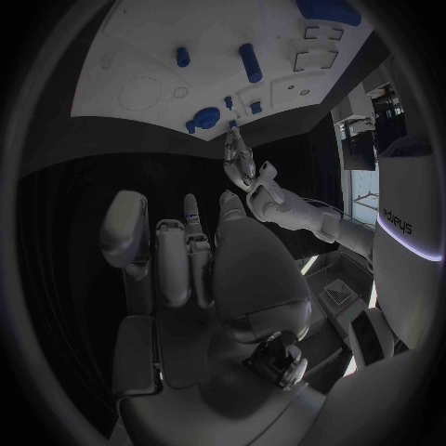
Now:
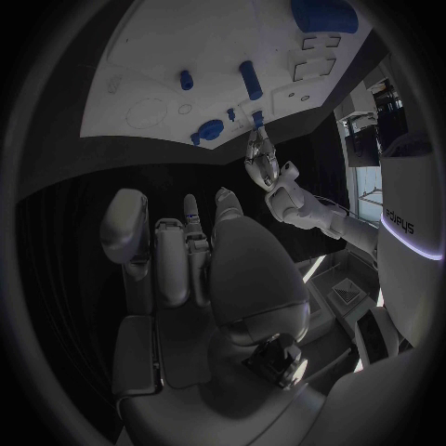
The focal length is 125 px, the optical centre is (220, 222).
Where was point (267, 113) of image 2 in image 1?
[265, 106]
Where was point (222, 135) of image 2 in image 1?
[218, 125]
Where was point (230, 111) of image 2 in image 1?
[228, 99]
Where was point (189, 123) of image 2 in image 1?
[184, 108]
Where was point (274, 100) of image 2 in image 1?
[273, 92]
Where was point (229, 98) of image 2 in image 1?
[227, 84]
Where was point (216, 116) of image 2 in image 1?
[212, 103]
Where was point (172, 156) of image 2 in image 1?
[166, 145]
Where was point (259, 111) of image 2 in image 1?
[257, 102]
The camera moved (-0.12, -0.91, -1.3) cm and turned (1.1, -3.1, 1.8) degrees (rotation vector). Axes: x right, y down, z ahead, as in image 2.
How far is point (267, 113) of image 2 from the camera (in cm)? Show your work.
Same point in image 1: (265, 106)
Lens distortion: too large to triangulate
Depth ≈ 26.0 cm
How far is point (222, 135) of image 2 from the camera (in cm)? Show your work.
Same point in image 1: (218, 125)
Lens distortion: too large to triangulate
Depth ≈ 33.4 cm
